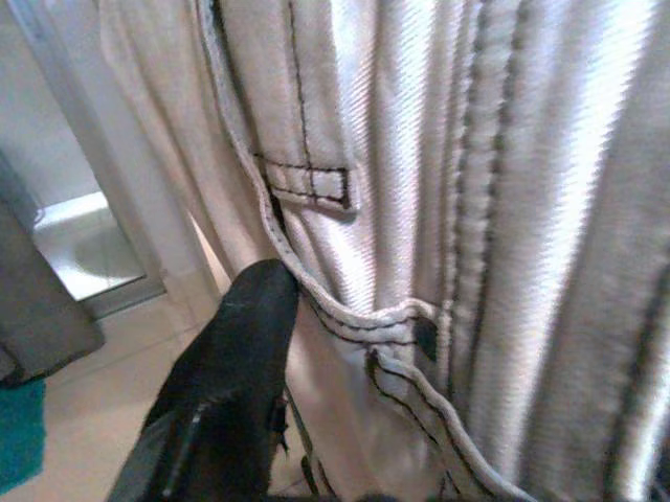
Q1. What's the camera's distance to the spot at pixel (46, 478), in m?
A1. About 0.890 m

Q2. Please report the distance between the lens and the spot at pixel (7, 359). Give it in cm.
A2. About 94.0 cm

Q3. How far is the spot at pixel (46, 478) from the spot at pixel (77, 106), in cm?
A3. About 81.3 cm

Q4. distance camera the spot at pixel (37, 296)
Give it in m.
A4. About 0.926 m

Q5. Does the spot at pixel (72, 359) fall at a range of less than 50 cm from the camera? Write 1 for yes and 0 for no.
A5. 0

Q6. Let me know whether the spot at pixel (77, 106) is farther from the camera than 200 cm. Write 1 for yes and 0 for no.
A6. 0

